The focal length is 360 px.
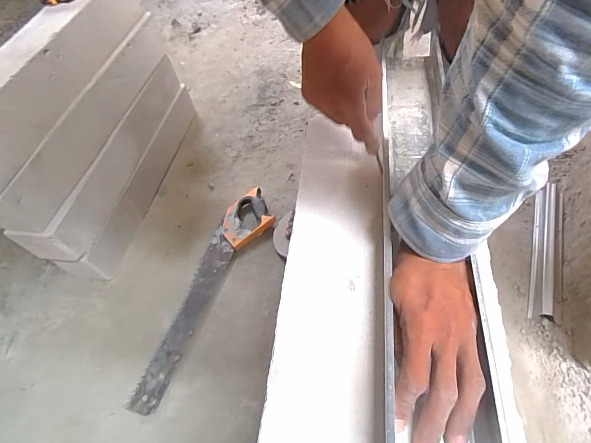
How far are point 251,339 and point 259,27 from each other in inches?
48.19

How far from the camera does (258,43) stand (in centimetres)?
137.8

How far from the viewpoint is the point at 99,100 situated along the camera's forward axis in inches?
31.25

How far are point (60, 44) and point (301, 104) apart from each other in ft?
2.07

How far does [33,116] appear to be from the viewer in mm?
657

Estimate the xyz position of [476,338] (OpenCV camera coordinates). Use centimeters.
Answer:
(13.8, 8.9, 26.6)

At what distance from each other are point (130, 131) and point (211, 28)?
81.7cm

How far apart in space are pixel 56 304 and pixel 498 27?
0.95 metres

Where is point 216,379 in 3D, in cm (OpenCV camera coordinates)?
(-14.9, 29.9, 69.5)

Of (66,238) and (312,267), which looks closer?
(312,267)

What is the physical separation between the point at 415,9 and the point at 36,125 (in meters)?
0.66

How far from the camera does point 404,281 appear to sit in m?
0.28

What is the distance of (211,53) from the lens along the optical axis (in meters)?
1.38

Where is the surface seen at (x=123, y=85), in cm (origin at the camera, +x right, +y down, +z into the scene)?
(-39.3, -31.3, 85.8)

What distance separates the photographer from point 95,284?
0.84 metres

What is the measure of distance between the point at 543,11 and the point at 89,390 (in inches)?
33.69

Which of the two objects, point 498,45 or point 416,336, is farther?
point 416,336

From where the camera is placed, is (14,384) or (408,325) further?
(14,384)

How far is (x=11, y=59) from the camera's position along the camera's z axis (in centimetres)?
65.0

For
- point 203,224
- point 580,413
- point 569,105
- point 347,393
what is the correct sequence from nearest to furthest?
point 569,105, point 347,393, point 580,413, point 203,224

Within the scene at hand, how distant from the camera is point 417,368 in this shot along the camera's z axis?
25.2cm

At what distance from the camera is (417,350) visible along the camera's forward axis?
10.10 inches

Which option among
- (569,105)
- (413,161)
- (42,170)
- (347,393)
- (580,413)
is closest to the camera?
(569,105)
